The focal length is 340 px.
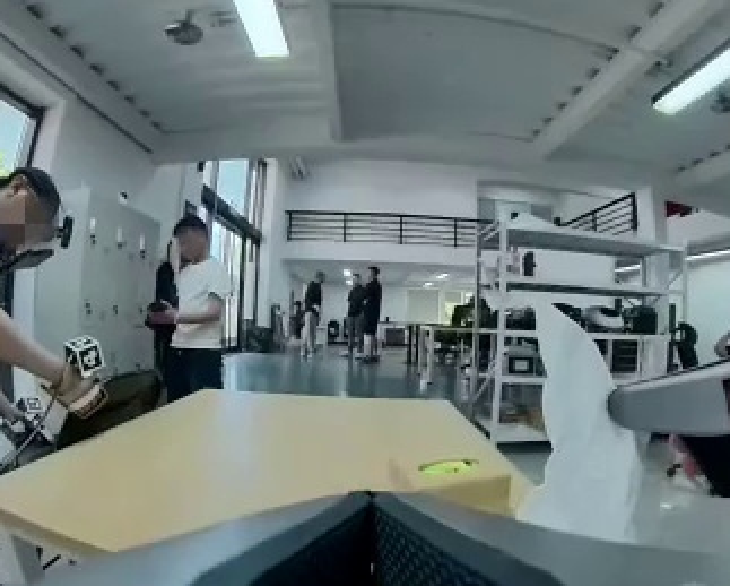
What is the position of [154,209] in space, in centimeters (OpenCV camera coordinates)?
(-210.4, -87.8, 312.9)

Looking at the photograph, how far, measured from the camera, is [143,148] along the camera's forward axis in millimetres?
2826

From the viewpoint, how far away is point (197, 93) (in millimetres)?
2435

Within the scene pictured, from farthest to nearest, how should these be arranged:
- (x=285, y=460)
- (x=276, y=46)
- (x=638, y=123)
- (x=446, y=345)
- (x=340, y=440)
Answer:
(x=446, y=345), (x=638, y=123), (x=276, y=46), (x=340, y=440), (x=285, y=460)

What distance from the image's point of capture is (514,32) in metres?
1.77

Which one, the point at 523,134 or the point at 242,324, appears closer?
the point at 523,134

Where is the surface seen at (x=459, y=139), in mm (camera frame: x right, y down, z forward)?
(865, -1435, 3003)

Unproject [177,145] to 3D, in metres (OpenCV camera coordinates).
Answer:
(-1.811, -1.461, 3.011)

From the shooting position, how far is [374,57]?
2129 millimetres

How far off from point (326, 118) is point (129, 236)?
190.4cm

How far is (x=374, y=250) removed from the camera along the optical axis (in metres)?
5.42

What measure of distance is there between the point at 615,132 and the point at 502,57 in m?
1.49

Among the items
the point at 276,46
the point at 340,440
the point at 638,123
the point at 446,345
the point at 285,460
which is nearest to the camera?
the point at 285,460

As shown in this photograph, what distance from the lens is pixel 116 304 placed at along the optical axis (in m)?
2.08

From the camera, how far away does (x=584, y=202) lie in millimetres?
5423

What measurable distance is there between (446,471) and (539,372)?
2485 mm

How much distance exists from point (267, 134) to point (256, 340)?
134.21 inches

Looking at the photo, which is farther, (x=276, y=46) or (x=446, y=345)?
(x=446, y=345)

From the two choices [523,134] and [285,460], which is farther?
[523,134]

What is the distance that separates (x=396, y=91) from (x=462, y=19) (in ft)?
2.70

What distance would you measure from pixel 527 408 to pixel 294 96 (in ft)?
10.60

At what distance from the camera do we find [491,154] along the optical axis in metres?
3.01

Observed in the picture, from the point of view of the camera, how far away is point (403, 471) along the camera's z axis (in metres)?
0.46
